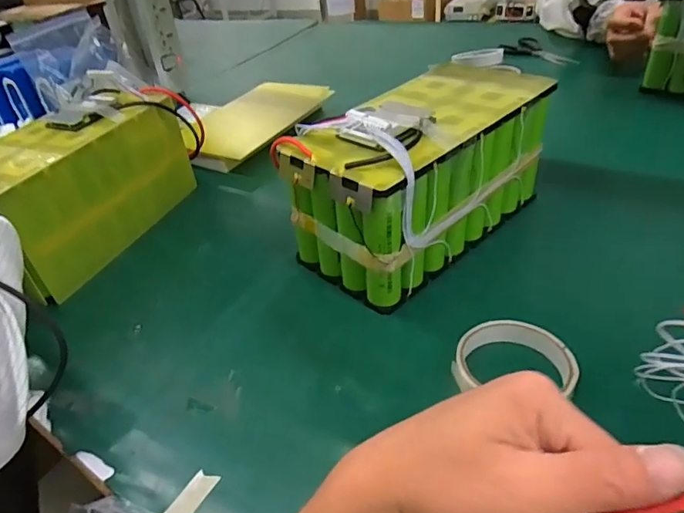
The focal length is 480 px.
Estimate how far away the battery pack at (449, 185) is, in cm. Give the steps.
Edge pixels: (292, 211), (557, 87)
Actual span ≈ 31.8 cm
Span in pixels = √((557 - 292)² + (211 - 87)²) = 293 px
Depth = focal length · actual span / span in pixels = 480 · 31.8 / 293 = 52.1 cm
